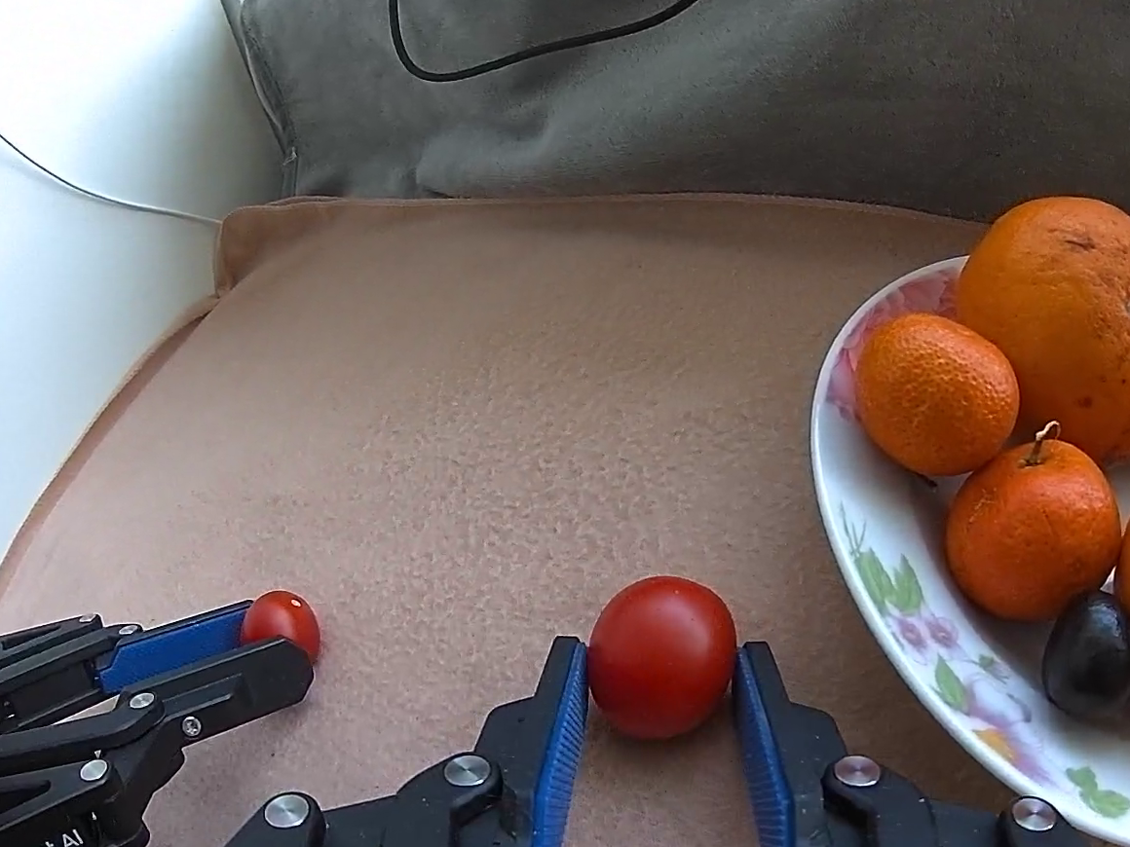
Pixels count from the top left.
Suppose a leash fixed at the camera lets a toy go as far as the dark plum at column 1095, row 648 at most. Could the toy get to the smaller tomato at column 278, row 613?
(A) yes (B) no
(B) no
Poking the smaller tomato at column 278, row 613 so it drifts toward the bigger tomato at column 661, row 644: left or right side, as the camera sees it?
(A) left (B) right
(A) left
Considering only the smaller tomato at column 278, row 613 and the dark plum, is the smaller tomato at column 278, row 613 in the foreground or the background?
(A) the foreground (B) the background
(B) the background
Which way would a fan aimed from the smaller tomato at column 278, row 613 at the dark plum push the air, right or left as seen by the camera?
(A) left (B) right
(B) right
